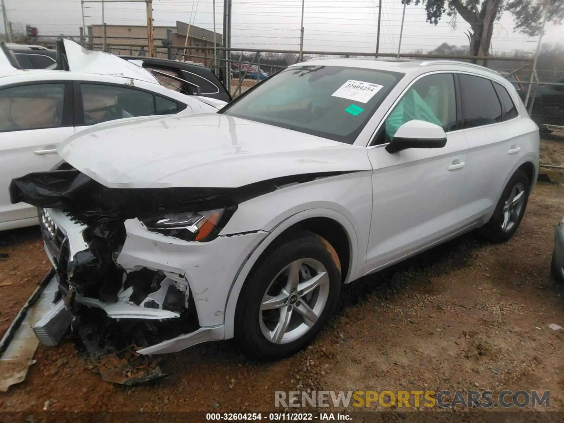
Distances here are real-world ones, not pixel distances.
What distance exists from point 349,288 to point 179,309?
1760mm

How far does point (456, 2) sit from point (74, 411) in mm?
10428

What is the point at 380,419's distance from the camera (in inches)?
87.4

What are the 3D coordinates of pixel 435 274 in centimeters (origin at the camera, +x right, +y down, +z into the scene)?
(136, 56, 379)

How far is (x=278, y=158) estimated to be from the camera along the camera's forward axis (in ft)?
7.41

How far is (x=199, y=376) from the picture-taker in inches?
94.2

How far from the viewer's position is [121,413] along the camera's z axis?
2.13 metres

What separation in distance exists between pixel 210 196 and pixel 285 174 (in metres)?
0.41

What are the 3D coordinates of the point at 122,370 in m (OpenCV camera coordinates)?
(-0.85, 0.85, 2.27)

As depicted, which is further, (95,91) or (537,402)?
(95,91)

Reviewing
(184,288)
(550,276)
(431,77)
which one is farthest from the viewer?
(550,276)

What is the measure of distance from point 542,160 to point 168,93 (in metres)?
7.65

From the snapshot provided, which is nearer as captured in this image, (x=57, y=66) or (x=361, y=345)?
(x=361, y=345)

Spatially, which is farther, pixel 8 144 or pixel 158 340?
pixel 8 144

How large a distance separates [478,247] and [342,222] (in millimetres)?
2512

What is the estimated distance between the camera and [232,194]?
2.03 meters

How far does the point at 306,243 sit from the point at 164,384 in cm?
108

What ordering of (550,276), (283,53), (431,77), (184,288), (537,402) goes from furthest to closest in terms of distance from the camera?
1. (283,53)
2. (550,276)
3. (431,77)
4. (537,402)
5. (184,288)

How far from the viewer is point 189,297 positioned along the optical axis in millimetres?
2020

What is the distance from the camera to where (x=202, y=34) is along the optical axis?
12.4m

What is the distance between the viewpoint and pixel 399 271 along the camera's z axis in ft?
12.4

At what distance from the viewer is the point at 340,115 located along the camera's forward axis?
2873 millimetres

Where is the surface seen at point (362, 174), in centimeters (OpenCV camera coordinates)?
(48, -22, 257)
